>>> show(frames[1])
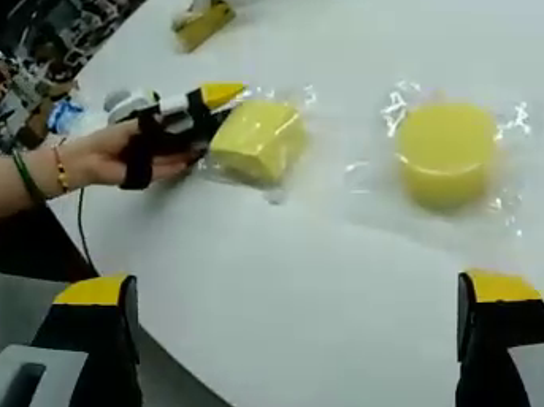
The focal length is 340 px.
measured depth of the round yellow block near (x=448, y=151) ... 21 cm
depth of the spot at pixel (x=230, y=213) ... 35 cm
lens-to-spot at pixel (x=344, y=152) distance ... 31 cm
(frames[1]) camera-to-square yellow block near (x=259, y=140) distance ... 32 cm
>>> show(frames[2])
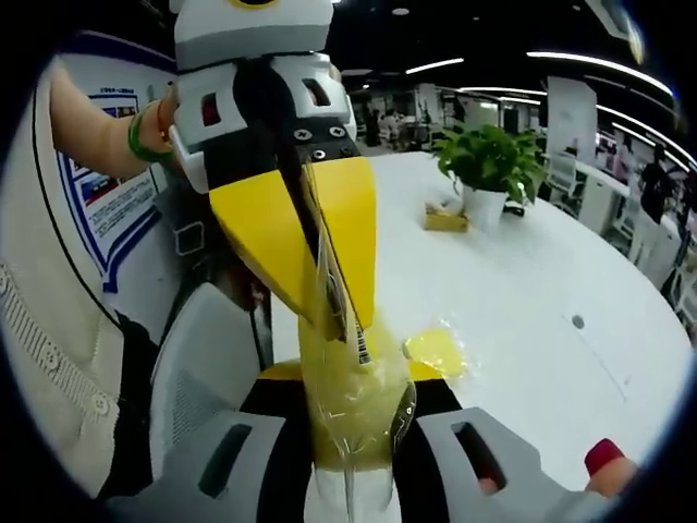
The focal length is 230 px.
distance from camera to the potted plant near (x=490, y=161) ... 47 cm
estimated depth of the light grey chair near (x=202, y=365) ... 25 cm
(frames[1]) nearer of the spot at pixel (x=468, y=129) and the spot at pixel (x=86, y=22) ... The spot at pixel (x=468, y=129)
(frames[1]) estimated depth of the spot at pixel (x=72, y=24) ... 398 cm
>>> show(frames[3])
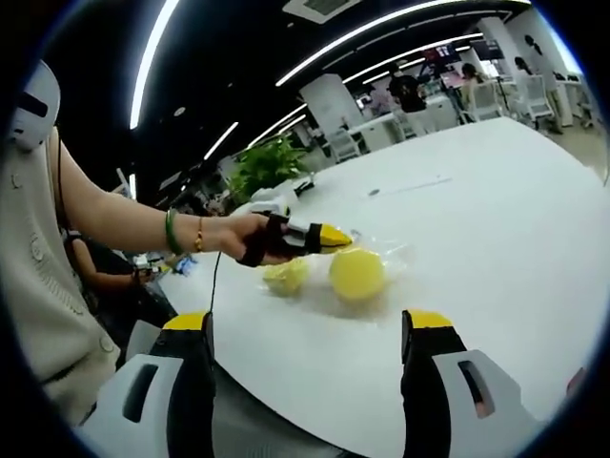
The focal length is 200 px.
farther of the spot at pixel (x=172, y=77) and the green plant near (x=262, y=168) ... The spot at pixel (x=172, y=77)
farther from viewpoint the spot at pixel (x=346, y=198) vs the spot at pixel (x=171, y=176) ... The spot at pixel (x=171, y=176)
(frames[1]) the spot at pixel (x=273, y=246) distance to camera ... 30 cm
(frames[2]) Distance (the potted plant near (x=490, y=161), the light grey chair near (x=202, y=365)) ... 73 cm
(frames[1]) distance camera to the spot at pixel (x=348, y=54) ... 38 cm
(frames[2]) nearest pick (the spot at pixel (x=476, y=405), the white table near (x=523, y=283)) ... The spot at pixel (x=476, y=405)
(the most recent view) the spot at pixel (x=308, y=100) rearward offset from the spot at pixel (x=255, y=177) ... 387 cm
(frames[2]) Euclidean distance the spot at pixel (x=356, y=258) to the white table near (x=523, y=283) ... 54 cm
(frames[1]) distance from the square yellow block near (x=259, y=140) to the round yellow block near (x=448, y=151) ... 18 cm
